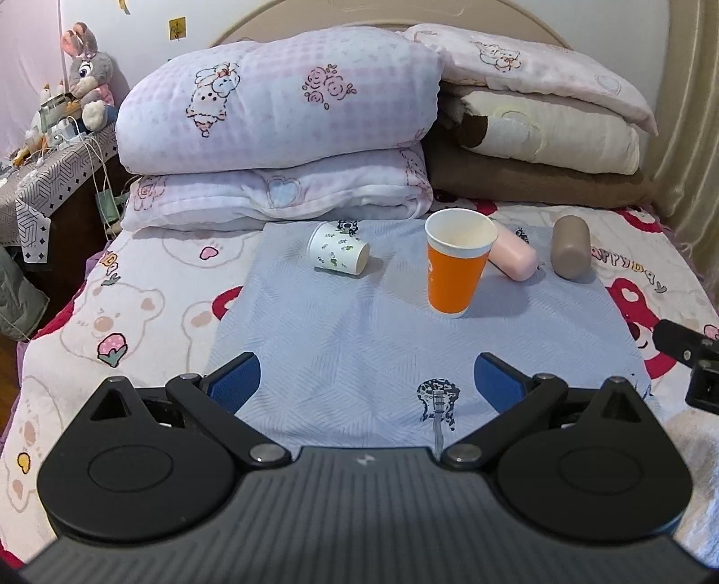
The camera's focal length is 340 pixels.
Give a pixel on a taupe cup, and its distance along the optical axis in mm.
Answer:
(570, 246), 461 mm
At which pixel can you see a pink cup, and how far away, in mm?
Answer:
(512, 256), 474 mm
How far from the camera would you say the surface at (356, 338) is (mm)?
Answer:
Approx. 428 mm.
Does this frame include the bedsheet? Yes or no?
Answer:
Yes.
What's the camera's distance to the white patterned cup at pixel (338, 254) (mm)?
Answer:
Approx. 487 mm.
